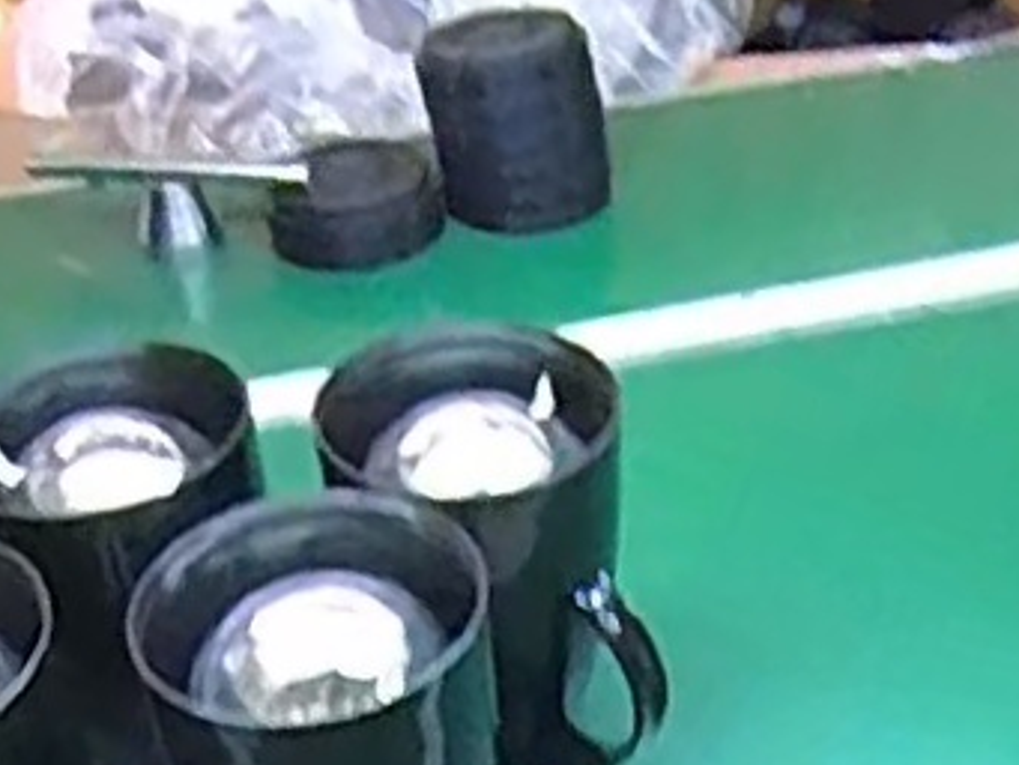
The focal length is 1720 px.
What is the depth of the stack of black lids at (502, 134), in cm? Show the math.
Edges: (513, 8), (513, 234)
Real size: about 16.3 cm
Size in the image = 234 - 8 = 226 px
Distance = focal length * real size / size in the image = 1720 * 16.3 / 226 = 124.1 cm
